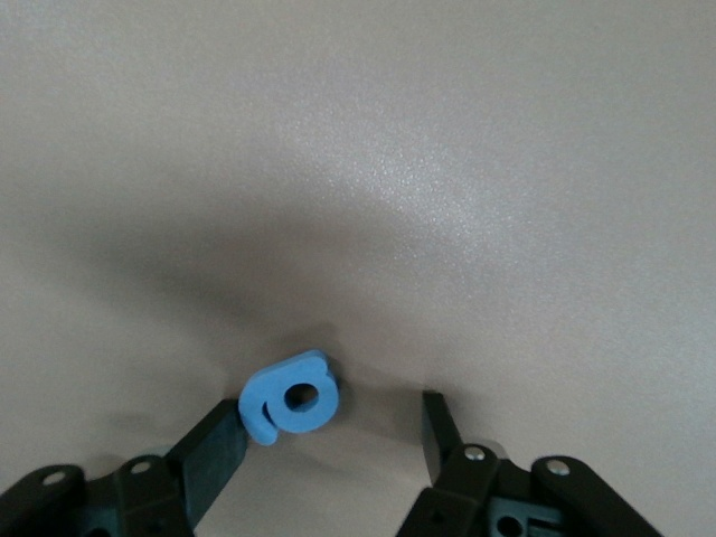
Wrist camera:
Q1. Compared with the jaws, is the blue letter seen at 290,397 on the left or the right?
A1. Left!

